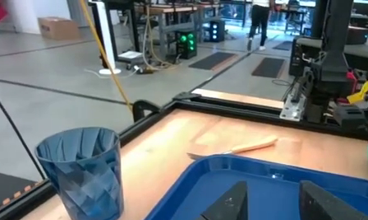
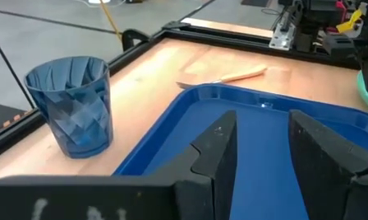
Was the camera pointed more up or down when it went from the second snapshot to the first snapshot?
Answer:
up
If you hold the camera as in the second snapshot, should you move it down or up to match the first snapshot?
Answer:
up
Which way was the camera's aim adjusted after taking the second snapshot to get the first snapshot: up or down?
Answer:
up
